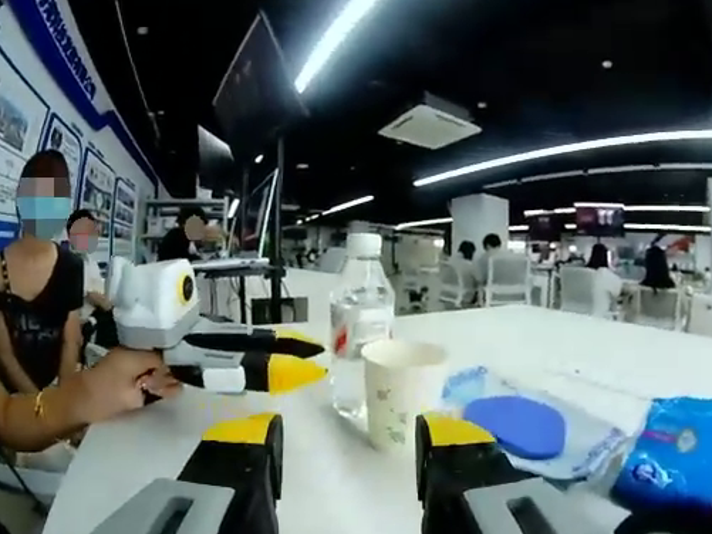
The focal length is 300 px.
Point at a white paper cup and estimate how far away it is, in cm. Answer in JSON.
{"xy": [405, 371], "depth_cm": 19.5}
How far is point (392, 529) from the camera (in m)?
0.138
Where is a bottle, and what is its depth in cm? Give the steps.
Position in the image: (364, 296)
Opposite edges: (331, 327), (391, 327)
Size in the image = 391 - 331 = 60 px
Actual size ≈ 5.4 cm
Depth = focal length · actual size / size in the image = 300 · 5.4 / 60 = 27.0 cm
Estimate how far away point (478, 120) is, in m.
3.117
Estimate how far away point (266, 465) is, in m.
0.072
